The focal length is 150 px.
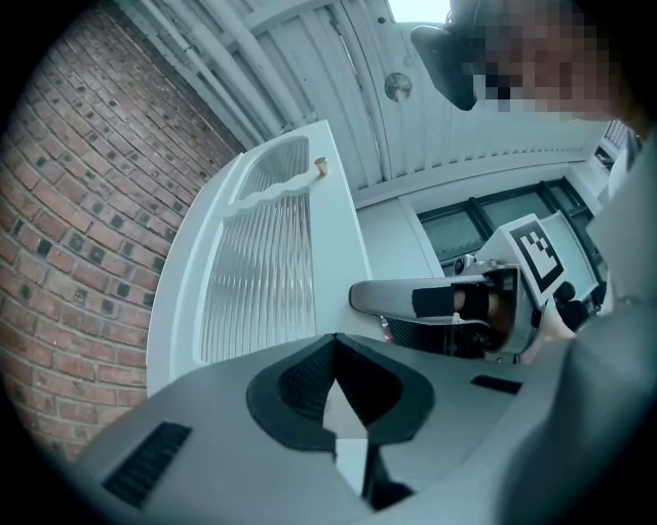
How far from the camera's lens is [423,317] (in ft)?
0.299

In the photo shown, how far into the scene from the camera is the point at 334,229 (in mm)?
172

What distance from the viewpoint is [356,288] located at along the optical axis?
0.122m

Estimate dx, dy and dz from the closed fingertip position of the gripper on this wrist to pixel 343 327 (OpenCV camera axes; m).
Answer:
(0.003, 0.008, 0.024)

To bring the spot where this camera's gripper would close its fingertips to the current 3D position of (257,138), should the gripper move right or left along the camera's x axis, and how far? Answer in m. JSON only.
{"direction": "left", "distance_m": 0.499}

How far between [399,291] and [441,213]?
2212mm

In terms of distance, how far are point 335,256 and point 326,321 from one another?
0.064m

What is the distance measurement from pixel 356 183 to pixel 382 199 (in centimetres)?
35.4

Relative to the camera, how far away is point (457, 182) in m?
1.385

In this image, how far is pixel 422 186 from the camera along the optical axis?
1.478m

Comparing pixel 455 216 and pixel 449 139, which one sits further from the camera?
pixel 455 216

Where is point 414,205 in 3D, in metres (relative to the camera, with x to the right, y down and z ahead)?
(0.971, -0.645, 1.631)

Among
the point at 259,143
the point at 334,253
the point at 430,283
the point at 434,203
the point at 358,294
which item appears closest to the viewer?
the point at 430,283

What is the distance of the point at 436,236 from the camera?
5.632 ft

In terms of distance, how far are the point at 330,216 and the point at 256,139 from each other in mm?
1116

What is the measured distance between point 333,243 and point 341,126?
1.497 metres

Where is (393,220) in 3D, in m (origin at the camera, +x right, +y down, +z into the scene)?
(0.662, -0.420, 1.548)

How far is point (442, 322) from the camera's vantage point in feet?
0.283

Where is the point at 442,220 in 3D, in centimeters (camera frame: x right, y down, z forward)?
(146.1, -51.8, 173.7)

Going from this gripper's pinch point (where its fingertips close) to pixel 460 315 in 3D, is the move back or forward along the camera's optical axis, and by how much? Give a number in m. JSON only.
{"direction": "back", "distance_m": 0.024}

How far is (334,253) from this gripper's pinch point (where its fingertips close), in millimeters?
78

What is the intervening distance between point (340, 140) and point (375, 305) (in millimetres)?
1602

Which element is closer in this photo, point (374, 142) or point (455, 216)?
point (374, 142)

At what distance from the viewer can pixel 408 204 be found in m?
1.553

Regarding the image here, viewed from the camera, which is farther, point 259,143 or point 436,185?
point 436,185

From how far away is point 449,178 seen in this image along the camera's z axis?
54.27 inches

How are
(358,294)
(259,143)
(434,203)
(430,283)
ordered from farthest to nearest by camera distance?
1. (434,203)
2. (259,143)
3. (358,294)
4. (430,283)
